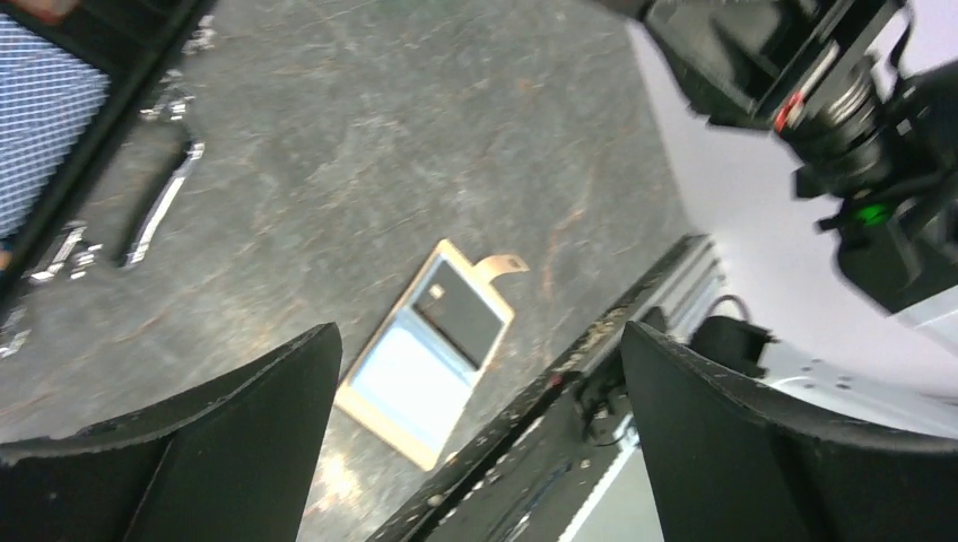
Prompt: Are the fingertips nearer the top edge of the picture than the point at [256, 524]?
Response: Yes.

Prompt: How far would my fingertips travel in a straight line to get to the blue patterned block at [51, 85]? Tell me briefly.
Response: Roughly 25.0 cm.

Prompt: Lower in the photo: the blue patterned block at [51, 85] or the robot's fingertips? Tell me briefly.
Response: The robot's fingertips are lower in the photo.

